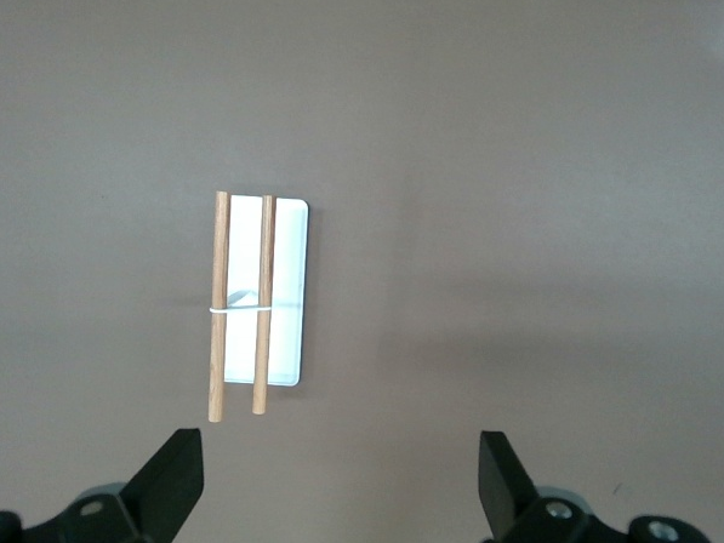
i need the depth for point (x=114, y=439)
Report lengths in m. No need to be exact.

0.62 metres

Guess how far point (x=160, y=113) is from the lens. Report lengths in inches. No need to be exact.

23 inches

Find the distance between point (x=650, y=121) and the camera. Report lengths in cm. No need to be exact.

59 centimetres

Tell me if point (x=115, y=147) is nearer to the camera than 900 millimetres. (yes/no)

yes

